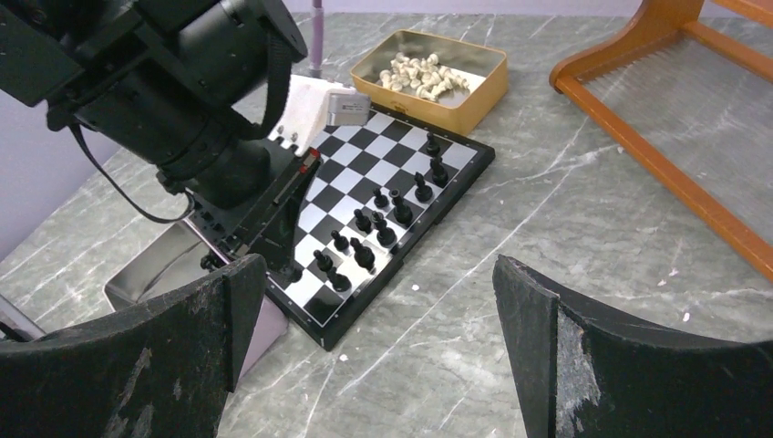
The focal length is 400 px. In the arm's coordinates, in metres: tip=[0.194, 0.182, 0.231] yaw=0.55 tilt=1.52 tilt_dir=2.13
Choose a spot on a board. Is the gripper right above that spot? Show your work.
Board: at (329, 315)
Going straight down, the gripper lands at: (456, 402)
Error right in the picture ~ -0.112 m
Error up in the picture ~ 0.080 m
Picture right, in the arm's axes = (cos(yaw), sin(yaw)) = (cos(0.55), sin(0.55)) = (0.853, 0.523)
Picture up, in the arm's axes = (-sin(yaw), cos(yaw)) = (-0.523, 0.853)
Move = error right * picture right + error up * picture up = -0.112 * (0.853, 0.523) + 0.080 * (-0.523, 0.853) = (-0.137, 0.010) m
Goal = tip + move = (0.194, 0.182) + (-0.137, 0.010) = (0.057, 0.192) m
Distance to move = sqrt((-0.137)**2 + 0.010**2) = 0.137 m
Lined up (within 0.02 m)? 0.137 >= 0.02, so no
